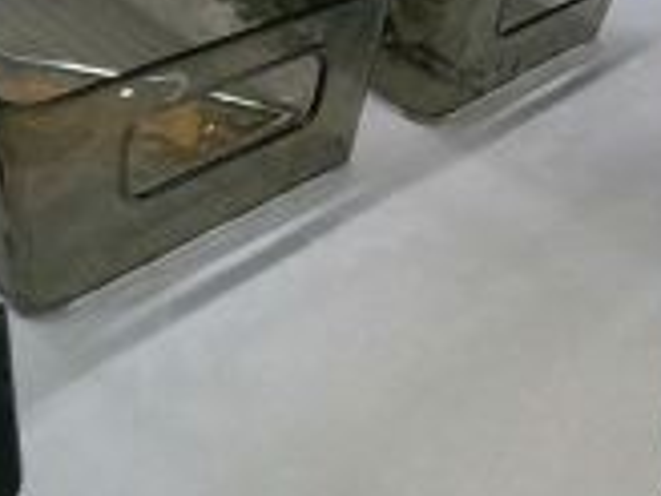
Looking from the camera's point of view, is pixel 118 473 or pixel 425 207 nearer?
pixel 118 473

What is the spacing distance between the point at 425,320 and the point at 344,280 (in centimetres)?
3.1

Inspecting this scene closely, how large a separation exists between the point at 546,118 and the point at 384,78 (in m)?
0.076

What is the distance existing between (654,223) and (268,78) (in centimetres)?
17.2

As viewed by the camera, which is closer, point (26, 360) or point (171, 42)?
point (26, 360)

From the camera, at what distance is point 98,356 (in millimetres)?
255

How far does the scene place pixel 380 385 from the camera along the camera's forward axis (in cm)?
26.6

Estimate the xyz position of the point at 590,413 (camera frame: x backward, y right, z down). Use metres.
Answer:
(-0.273, 0.080, 0.051)

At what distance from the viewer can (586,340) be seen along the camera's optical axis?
0.296 meters

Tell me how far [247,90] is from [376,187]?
8.3 cm

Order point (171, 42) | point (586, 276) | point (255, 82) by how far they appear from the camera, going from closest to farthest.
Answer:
point (255, 82), point (586, 276), point (171, 42)

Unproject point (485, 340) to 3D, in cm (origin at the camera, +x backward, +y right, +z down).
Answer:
(-28.8, 5.0, 3.1)

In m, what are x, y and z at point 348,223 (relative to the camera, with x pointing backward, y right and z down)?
(-0.323, 0.006, -0.009)

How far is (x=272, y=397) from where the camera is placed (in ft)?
0.838

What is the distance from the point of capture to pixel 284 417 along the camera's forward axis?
25.1cm

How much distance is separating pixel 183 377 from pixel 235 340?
22 mm

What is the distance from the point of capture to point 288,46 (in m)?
0.275

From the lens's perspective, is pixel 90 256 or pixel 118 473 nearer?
pixel 118 473

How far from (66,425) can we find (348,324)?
9.5 centimetres

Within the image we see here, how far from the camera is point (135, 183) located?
0.257 meters

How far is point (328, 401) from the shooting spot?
25.8 cm

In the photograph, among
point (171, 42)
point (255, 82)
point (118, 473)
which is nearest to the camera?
point (118, 473)

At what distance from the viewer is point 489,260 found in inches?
12.61
